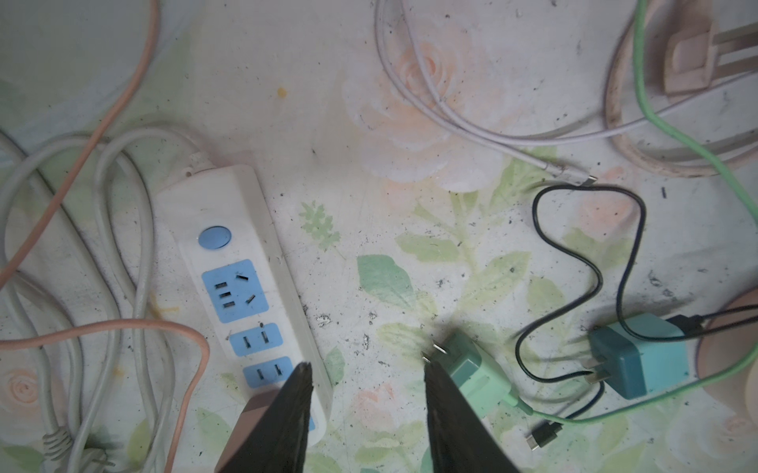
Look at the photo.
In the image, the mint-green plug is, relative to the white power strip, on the right.
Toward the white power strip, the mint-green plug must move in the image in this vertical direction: up.
